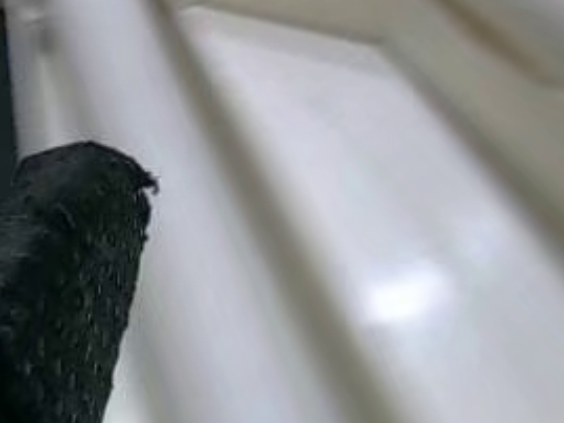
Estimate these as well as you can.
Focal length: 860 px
From the lens, point (443, 172) is about 8.8 inches away.
From the lens, point (332, 112) is about 10.1 inches away.
From the lens, point (128, 189) is about 3.9 inches away.
From the lens, point (531, 279) is about 7.4 inches away.
From the lens, point (7, 342) is about 2.7 inches away.
From the lens, point (355, 107) is about 10.1 inches away.
